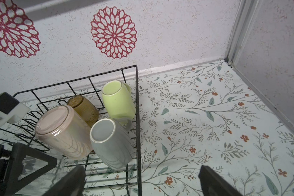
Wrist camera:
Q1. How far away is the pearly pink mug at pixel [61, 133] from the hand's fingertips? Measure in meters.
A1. approx. 0.219 m

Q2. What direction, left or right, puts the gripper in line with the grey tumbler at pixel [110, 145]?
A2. left

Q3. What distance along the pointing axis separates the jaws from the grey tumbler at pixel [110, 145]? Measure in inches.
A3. approx. 4.2 in

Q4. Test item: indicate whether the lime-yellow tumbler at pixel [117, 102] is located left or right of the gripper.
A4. left

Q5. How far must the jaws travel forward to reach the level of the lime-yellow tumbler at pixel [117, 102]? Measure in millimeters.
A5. approx. 212 mm

